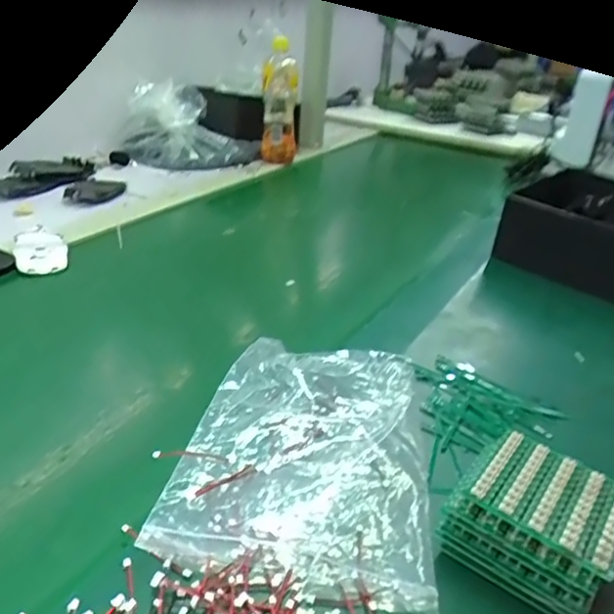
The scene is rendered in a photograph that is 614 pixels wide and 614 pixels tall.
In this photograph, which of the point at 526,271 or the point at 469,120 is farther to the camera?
the point at 469,120

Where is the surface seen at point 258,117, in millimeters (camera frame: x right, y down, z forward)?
(-99, -385, 1208)

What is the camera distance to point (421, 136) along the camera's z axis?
159.2 centimetres

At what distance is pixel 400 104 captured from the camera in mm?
1661

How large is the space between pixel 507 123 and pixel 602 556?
3.601 feet

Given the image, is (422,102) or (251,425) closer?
(251,425)

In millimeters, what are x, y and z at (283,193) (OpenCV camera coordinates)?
(-45, -213, 1108)

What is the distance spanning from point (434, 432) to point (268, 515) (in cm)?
16.4

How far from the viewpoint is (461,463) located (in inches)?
17.73

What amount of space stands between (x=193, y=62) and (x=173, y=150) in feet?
1.050

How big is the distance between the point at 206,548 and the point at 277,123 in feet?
2.962

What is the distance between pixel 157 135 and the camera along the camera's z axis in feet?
3.624

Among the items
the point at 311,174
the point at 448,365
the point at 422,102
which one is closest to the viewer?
the point at 448,365

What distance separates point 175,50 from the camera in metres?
1.301

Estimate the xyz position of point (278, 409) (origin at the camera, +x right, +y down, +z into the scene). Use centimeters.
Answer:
(-2.3, 8.1, 47.3)

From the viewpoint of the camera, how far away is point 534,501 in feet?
1.309

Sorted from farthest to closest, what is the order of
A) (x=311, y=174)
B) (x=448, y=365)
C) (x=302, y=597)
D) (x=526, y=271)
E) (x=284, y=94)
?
(x=311, y=174)
(x=284, y=94)
(x=526, y=271)
(x=448, y=365)
(x=302, y=597)

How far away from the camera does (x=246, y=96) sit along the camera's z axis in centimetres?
120.4

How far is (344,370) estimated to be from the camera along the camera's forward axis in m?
0.519

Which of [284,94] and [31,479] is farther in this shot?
[284,94]

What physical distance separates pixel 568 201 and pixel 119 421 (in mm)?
823

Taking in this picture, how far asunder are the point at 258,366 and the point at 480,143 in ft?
3.693

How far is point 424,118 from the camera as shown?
1.524m
